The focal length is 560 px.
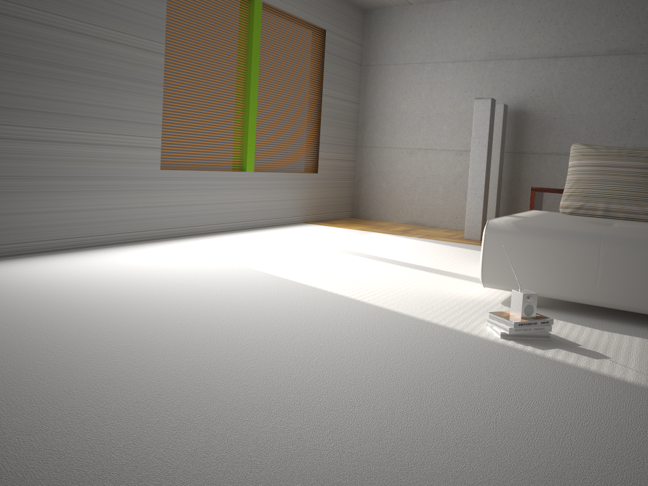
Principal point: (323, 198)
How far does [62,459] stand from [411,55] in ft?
24.2

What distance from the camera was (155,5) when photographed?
16.6ft

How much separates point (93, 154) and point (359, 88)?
4.70 meters

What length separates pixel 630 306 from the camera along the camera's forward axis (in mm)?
3162

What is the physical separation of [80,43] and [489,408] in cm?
406

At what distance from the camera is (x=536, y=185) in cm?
720

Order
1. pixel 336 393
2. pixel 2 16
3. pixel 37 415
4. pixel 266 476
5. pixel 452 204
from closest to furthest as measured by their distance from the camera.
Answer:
pixel 266 476
pixel 37 415
pixel 336 393
pixel 2 16
pixel 452 204

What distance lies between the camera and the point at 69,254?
171 inches

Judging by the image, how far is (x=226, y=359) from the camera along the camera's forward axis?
7.56 ft

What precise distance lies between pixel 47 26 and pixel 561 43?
5.81 m

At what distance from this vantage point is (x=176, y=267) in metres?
4.07

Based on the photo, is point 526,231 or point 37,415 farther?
point 526,231

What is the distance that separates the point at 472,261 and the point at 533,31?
144 inches

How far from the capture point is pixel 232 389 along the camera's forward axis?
201 centimetres

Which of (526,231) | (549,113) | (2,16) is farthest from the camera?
(549,113)

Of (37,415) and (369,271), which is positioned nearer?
(37,415)

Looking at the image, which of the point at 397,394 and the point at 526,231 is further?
the point at 526,231

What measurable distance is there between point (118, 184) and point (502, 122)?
467 cm

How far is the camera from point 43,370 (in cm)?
208

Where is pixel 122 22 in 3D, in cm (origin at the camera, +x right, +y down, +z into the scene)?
(-172, -150, 478)

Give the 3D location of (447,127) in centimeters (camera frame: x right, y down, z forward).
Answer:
(172, -99, 780)

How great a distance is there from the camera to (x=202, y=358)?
230 centimetres

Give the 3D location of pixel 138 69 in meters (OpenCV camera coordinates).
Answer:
(-1.64, -1.14, 4.96)
